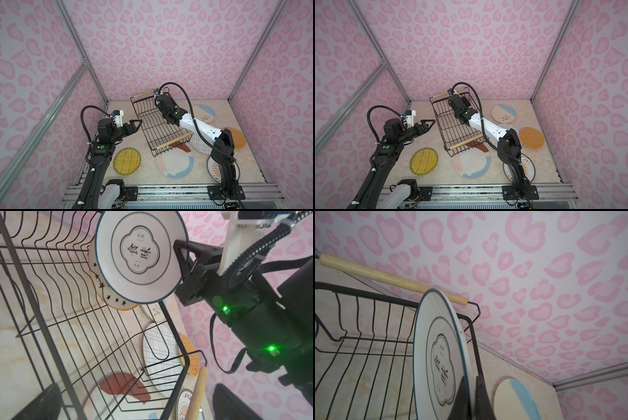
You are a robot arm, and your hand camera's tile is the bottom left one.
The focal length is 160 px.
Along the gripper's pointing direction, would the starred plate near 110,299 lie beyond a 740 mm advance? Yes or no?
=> No
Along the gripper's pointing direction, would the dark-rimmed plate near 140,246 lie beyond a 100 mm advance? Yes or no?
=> Yes
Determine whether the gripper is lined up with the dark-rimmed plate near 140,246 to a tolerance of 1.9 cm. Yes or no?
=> No
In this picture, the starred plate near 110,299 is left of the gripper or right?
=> Left
